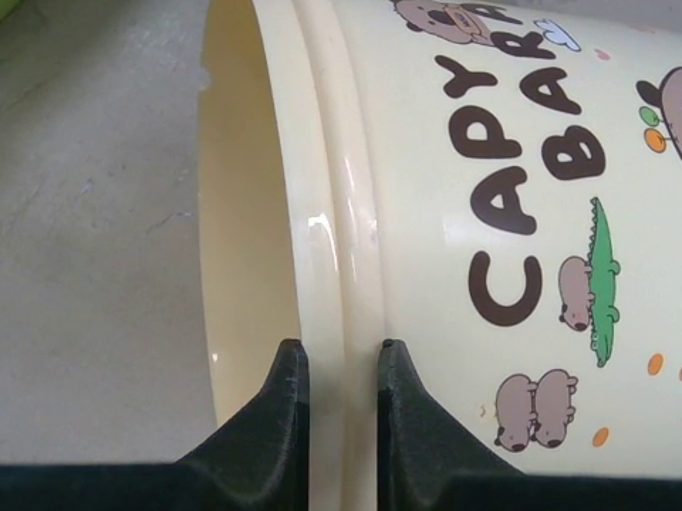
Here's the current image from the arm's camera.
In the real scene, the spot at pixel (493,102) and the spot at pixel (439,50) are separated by 0.022 metres, point to point.
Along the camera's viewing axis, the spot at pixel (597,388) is 0.168 metres out.
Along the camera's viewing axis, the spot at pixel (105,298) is 0.342 metres out.
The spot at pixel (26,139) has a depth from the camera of 0.338 metres.
